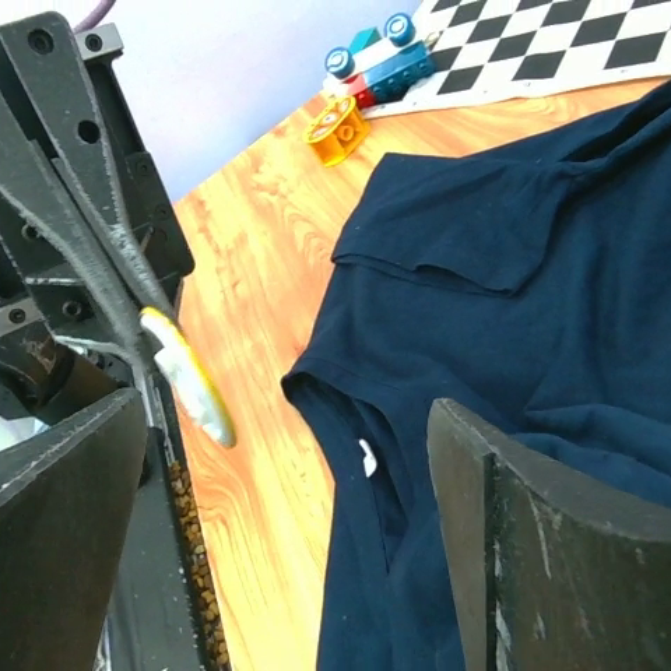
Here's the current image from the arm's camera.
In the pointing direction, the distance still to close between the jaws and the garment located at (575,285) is 0.154 meters.
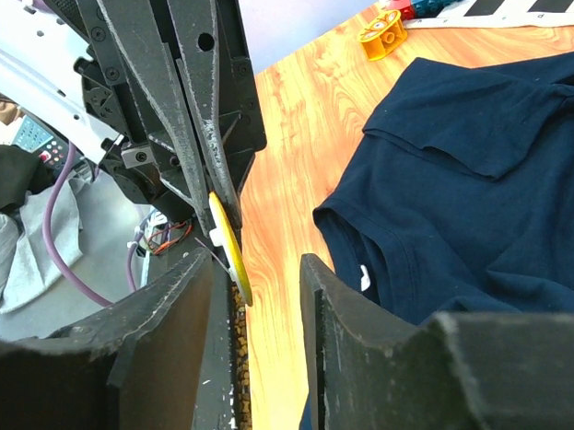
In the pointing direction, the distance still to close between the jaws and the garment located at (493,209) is 0.118 meters.
